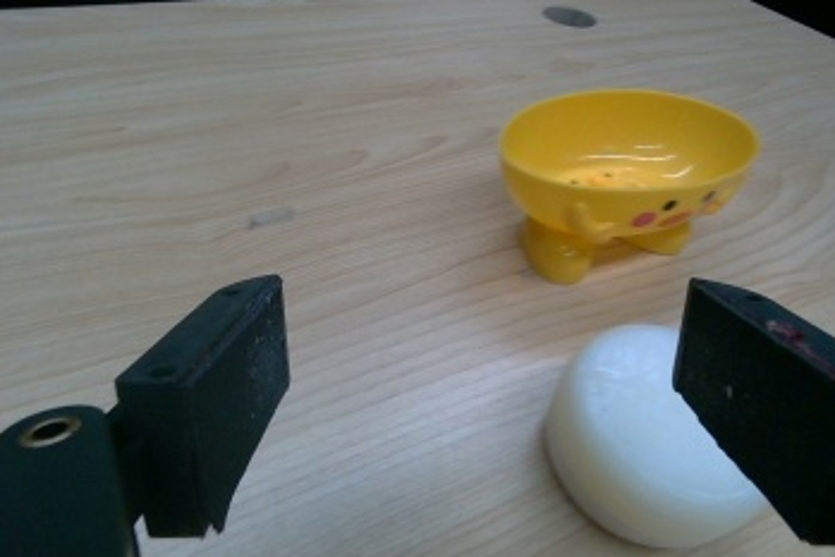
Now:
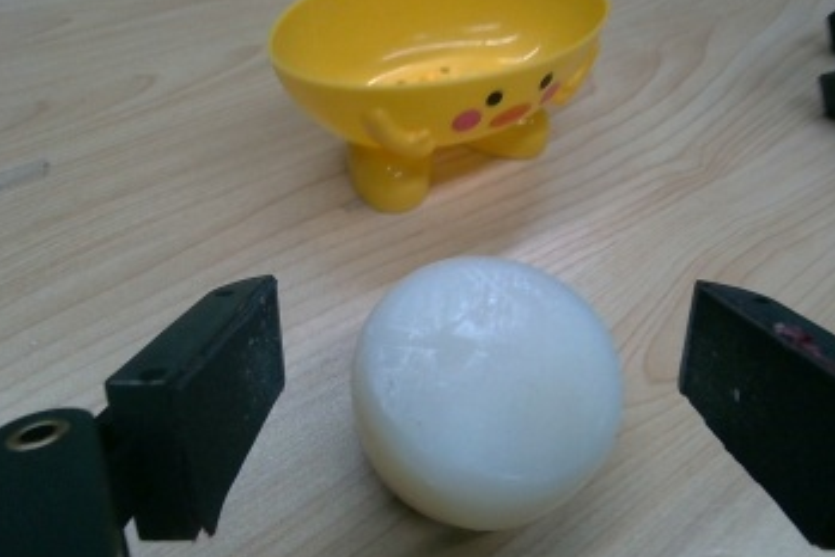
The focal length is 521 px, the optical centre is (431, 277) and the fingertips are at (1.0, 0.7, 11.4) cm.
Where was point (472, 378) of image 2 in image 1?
[666, 415]
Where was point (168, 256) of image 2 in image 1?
[385, 294]
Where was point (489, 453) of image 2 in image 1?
[686, 471]
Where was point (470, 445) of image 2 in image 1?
[669, 465]
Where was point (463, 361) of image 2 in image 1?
[655, 401]
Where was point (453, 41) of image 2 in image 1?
[623, 154]
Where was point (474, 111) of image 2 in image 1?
[652, 213]
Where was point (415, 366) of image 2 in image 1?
[620, 400]
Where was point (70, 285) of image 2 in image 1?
[314, 305]
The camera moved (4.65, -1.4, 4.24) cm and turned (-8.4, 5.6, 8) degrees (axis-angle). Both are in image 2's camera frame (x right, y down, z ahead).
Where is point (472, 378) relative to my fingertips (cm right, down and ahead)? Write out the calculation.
Same point in image 1: (666, 415)
Lens distortion: small
Corrected for the turn = (666, 415) rotated by (8.4, -5.6, -8) degrees = (613, 304)
Shift in x = 613 − 472 = 141 px
Pixels from centre = 613 − 431 = 182 px
Depth = (focal length × move right − pixels from centre × move ahead) ÷ shift = (521 × 4.65 − 182 × 4.24) ÷ 141 = (2422.65 − 771.68) ÷ 141 = 1650.97 ÷ 141 = 11.7 cm
Right of the camera = (x − centre x) × depth ÷ focal length = (472 − 431) × 11.7 ÷ 521 = 0.9 cm
Down from the camera = (y − centre y) × depth ÷ focal length = (378 − 277) × 11.7 ÷ 521 = 2.3 cm
From the fingertips = (right, down, depth) − fingertips = (0.9, 2.3, 11.7) − (1.0, 0.7, 11.4) = (-0.1, 1.6, 0.3) cm
If I closed now, would that point be between the fingertips? maybe
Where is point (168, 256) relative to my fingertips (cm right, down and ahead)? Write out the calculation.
Same point in image 1: (385, 294)
Lens distortion: small
Corrected for the turn = (385, 294) rotated by (8.4, -5.6, -8) degrees = (330, 227)
Shift in x = 330 − 168 = 162 px
Pixels from centre = 330 − 431 = -101 px
Depth = (focal length × move right − pixels from centre × move ahead) ÷ shift = (521 × 4.65 − (-101) × 4.24) ÷ 162 = (2422.65 − (-428.24)) ÷ 162 = 2850.89 ÷ 162 = 17.6 cm
Right of the camera = (x − centre x) × depth ÷ focal length = (168 − 431) × 17.6 ÷ 521 = -8.9 cm
Down from the camera = (y − centre y) × depth ÷ focal length = (256 − 277) × 17.6 ÷ 521 = -0.7 cm
From the fingertips = (right, down, depth) − fingertips = (-8.9, -0.7, 17.6) − (1.0, 0.7, 11.4) = (-9.9, -1.4, 6.2) cm
If I closed now, would that point be between the fingertips? no
